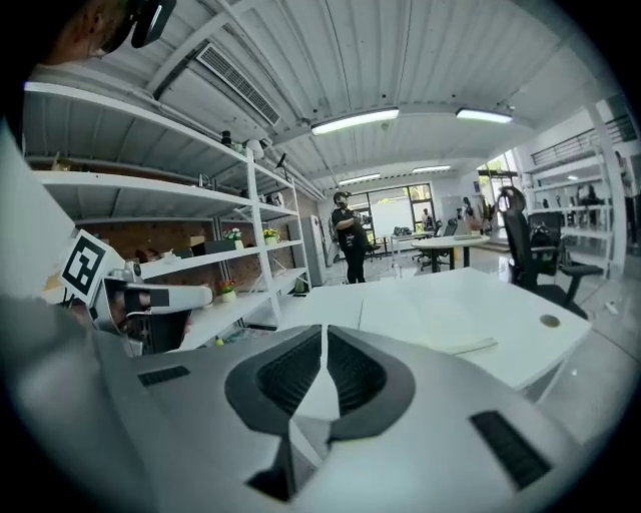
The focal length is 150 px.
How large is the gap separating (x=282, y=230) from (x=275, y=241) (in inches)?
57.97

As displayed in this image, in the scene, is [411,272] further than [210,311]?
Yes

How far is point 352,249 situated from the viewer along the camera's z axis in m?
2.210

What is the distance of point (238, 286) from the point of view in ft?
5.734

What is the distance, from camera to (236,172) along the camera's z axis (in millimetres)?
1376

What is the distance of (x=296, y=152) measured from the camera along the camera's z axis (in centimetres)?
284.6

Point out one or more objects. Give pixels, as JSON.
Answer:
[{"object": "notebook", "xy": [475, 347]}, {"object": "table", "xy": [520, 300]}]

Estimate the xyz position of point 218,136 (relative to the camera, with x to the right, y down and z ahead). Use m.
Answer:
(-1.242, -1.406, 1.338)

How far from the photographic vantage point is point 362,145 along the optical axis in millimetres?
2855

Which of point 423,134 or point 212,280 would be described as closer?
point 212,280

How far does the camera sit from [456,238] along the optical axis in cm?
159.9

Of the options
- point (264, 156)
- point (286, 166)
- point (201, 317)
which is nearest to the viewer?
point (201, 317)

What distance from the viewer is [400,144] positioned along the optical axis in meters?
2.829

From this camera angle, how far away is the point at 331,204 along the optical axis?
551.1cm

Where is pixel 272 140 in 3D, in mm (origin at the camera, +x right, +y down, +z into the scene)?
(-841, -1928, 2170)

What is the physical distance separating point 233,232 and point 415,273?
127.85 inches

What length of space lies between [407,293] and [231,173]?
5.989ft

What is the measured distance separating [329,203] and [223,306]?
16.819 ft
